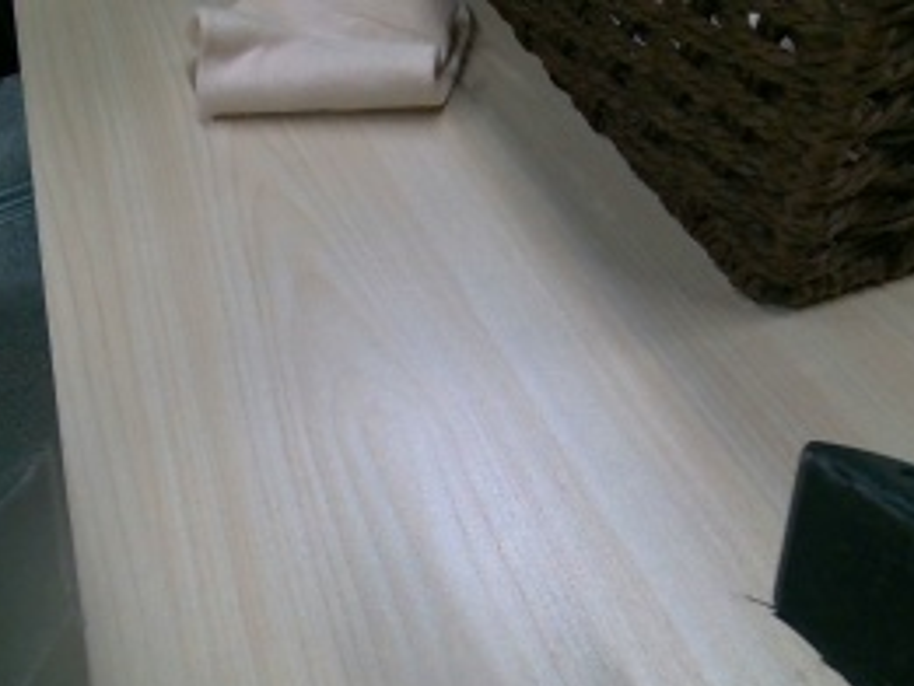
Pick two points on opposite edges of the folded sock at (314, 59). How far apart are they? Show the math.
True span ≈ 8.9 cm
Opposite edges: (194, 59), (460, 59)
Span in pixels = 460 − 194 = 266 px
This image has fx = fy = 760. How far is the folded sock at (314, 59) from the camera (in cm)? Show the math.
Depth = focal length × true span ÷ span in pixels = 760 × 8.9 ÷ 266 = 25.4 cm
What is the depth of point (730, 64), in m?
0.161
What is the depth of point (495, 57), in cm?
25.7
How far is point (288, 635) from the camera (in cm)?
14.8
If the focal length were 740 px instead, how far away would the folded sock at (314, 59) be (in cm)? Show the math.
Depth = focal length × true span ÷ span in pixels = 740 × 8.9 ÷ 266 = 24.8 cm
